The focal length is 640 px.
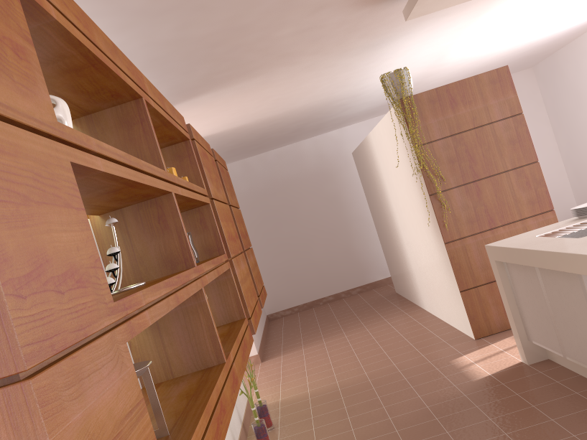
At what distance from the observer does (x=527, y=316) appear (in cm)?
397

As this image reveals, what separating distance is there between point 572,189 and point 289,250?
4391 mm

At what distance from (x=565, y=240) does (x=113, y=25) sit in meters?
2.55

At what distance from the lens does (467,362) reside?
457cm

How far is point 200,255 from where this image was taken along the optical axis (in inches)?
126

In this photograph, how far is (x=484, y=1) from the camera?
4.96 metres

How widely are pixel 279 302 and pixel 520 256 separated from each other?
21.1 feet

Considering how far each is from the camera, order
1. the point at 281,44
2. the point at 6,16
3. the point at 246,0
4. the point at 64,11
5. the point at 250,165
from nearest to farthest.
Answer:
1. the point at 6,16
2. the point at 64,11
3. the point at 246,0
4. the point at 281,44
5. the point at 250,165

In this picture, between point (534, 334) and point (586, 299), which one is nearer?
point (586, 299)

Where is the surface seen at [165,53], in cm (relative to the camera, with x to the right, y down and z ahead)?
(-76, -99, 375)

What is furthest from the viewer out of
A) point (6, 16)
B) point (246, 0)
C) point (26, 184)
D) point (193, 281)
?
point (246, 0)

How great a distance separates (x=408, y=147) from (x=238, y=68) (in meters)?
1.59

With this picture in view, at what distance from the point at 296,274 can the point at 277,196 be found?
1.24 metres

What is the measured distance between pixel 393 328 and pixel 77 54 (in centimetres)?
536

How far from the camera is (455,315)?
5.54m

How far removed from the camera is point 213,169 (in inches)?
160

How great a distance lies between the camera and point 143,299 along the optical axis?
1333mm

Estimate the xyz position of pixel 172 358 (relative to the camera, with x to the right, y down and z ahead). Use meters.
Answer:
(-0.41, 0.47, 2.15)

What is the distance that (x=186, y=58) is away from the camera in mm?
3971

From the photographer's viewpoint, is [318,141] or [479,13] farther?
[318,141]

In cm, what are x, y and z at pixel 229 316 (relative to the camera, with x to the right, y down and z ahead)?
(-32, 49, 320)

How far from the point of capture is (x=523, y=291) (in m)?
3.90

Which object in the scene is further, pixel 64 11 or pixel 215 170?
pixel 215 170
